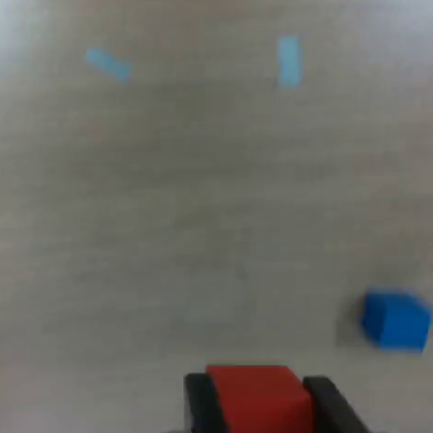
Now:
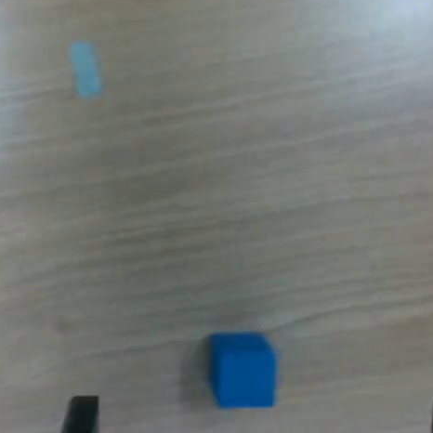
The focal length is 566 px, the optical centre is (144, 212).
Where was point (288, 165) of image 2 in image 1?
out of view
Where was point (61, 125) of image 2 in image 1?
[258, 109]
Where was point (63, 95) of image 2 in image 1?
[264, 82]
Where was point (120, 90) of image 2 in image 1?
[314, 82]
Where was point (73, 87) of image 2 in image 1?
[273, 76]
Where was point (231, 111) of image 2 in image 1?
[408, 107]
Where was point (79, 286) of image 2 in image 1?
[252, 249]
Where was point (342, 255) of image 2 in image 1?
out of view
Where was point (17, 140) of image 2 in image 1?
[217, 119]
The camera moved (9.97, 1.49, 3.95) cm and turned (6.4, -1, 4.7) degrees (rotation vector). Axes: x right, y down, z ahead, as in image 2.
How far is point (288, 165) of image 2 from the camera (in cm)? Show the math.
Same point in image 1: out of view, so can't triangulate
Estimated depth ≈ 26.8 cm
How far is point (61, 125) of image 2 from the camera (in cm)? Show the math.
Same point in image 1: (258, 109)
Lens distortion: small
Corrected for the turn = (258, 109) rotated by (-6.4, 1, -4.7) degrees = (260, 164)
Parallax in x = 260 - 61 = 199 px
Pixels from centre = 260 - 144 = 116 px
Depth = (focal length × move right - pixels from centre × move ahead) / parallax = (566 × 9.97 - 116 × 3.95) / 199 = (5643.02 - 458.2) / 199 = 5184.82 / 199 = 26.1 cm
